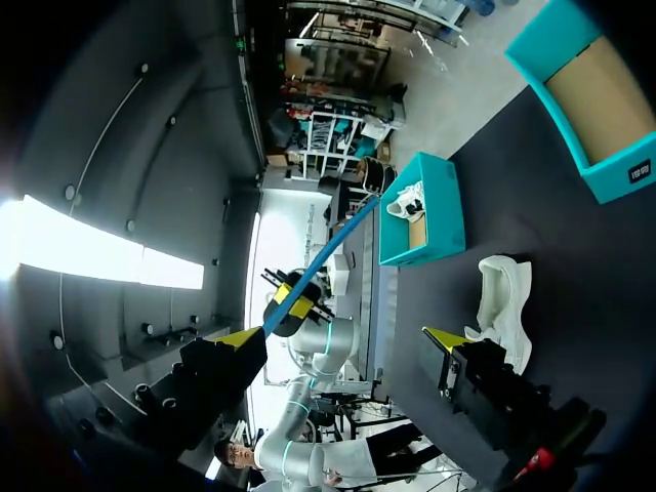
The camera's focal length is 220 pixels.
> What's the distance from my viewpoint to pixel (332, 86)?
264.9 centimetres
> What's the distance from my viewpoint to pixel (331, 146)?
381.9 centimetres
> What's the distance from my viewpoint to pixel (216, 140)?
332.0 centimetres
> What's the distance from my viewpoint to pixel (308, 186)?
513.3 centimetres
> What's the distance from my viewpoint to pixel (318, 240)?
495.4 centimetres
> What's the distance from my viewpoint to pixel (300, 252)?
497.3 centimetres
